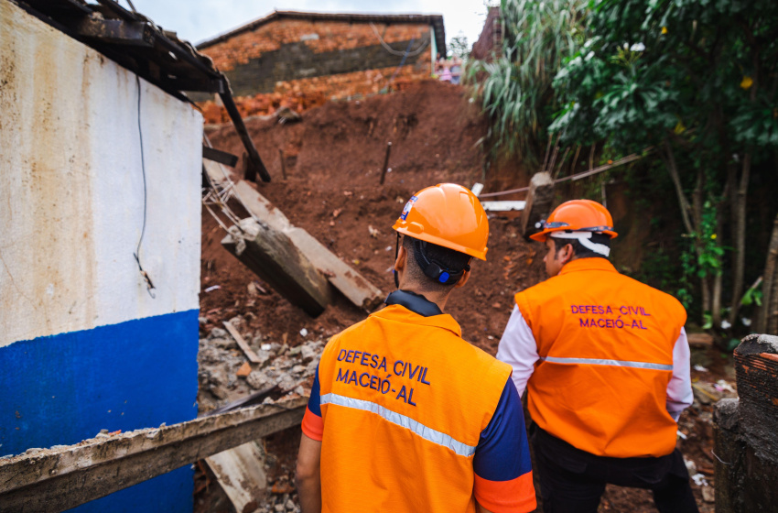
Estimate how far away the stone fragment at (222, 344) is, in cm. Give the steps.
Opposite edges: (210, 343), (236, 344)
Actual size: about 29.3 cm
Size in pixels = sqrt((236 - 210)^2 + (344 - 343)^2) = 26 px
Focal length: about 370 px
Depth = focal length * actual size / size in pixels = 370 * 29.3 / 26 = 417.0 cm
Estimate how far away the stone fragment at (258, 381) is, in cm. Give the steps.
Opposite edges: (245, 379), (268, 379)
Actual size: about 22.6 cm
Size in pixels = 268 - 245 = 23 px
Depth = focal length * actual size / size in pixels = 370 * 22.6 / 23 = 363.6 cm
